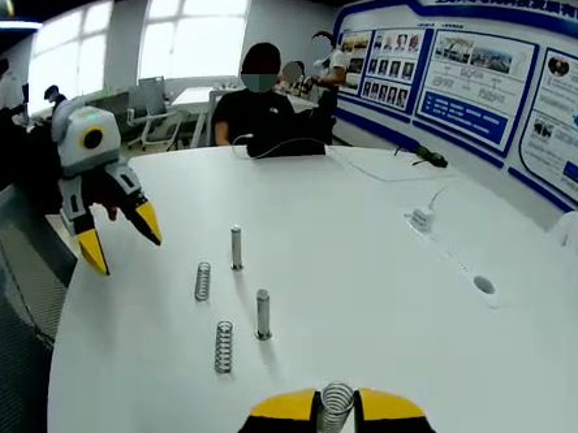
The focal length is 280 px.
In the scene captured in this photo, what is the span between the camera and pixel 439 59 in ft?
7.041

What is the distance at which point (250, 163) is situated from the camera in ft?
2.223

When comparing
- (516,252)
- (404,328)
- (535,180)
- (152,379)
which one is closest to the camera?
(152,379)

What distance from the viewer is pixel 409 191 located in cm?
63.3

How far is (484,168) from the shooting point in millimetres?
1861

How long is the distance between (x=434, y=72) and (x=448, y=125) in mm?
636

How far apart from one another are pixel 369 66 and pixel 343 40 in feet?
3.523

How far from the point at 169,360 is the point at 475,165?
251.1 cm

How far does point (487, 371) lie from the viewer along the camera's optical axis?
20.7 centimetres

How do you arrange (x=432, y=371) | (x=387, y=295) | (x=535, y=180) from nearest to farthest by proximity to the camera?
(x=432, y=371)
(x=387, y=295)
(x=535, y=180)

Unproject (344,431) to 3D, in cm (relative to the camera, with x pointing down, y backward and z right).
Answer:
(17.0, -16.6, 3.8)

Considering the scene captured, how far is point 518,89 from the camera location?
141.2 centimetres

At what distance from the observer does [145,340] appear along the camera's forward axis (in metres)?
0.229

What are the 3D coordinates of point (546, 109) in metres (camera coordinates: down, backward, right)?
(-0.910, -1.219, 1.766)

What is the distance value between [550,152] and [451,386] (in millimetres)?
2080

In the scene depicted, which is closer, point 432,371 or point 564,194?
point 432,371

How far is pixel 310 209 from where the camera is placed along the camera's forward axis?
1.596ft

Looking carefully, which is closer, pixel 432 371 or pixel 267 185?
pixel 432 371

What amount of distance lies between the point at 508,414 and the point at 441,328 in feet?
0.446

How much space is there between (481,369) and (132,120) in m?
4.114

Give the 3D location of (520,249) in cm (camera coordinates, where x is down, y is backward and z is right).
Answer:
(5.4, -46.2, 52.5)

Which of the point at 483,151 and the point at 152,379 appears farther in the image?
the point at 483,151

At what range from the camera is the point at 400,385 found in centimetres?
20.3
